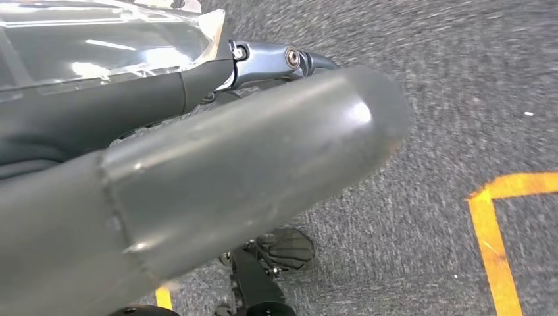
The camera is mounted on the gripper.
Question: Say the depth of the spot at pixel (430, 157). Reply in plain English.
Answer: Its depth is about 292 mm.

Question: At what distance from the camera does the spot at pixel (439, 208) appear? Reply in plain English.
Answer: 291 mm, roughly.

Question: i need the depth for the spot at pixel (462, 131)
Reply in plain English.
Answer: The depth is 287 mm.

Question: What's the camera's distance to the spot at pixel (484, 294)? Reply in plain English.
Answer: 285 mm.

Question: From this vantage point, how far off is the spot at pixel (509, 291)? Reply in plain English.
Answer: Roughly 281 mm.

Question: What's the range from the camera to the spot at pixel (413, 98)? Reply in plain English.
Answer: Close to 295 mm.

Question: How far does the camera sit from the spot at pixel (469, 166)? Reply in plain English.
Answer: It's roughly 286 mm from the lens.

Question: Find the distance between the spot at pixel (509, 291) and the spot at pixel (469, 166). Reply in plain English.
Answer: About 130 mm.

